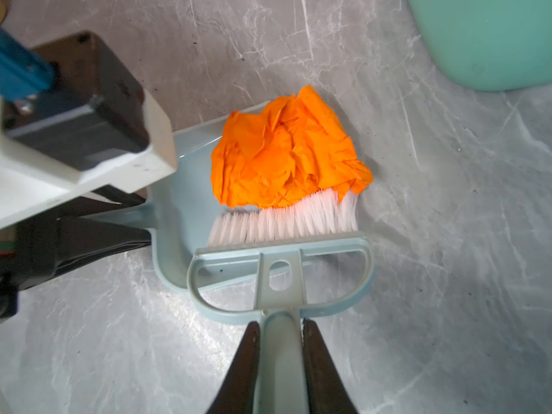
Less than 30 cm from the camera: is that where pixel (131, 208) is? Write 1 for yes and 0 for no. 1
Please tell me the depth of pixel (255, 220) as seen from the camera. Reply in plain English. The camera sees pixel (255, 220) at a depth of 17.7 cm.
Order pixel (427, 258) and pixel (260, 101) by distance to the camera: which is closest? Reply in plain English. In the comparison between pixel (427, 258) and pixel (260, 101), the closer to the camera is pixel (427, 258).
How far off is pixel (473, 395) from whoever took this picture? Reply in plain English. Pixel (473, 395) appears at a camera distance of 14.4 cm.
